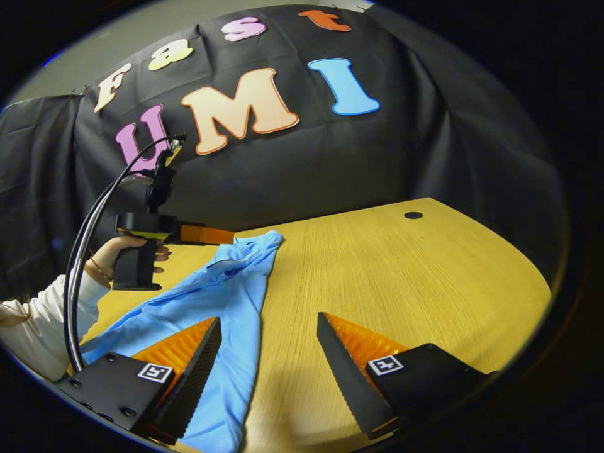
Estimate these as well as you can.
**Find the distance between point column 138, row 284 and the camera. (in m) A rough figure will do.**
0.18

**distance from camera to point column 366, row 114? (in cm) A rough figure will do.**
54

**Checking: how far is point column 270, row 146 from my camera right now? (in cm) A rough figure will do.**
58

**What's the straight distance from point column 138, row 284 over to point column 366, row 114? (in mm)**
741

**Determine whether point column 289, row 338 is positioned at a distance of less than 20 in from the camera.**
Yes.

